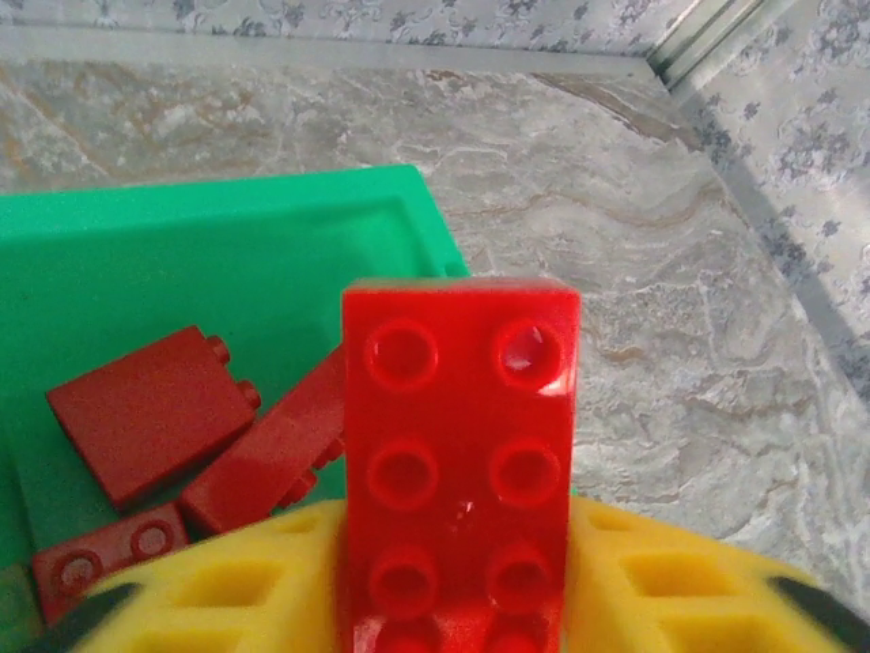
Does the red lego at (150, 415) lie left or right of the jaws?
left
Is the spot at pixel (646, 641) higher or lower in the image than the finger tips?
lower
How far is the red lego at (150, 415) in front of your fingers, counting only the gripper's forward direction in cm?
4 cm
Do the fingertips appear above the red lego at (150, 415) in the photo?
no
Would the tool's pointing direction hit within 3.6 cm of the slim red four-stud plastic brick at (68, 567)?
no
